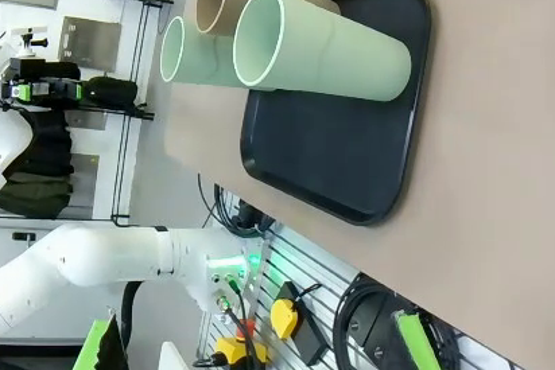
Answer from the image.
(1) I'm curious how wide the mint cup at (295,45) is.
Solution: 7.2 centimeters
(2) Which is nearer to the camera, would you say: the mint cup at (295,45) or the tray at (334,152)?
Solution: the mint cup
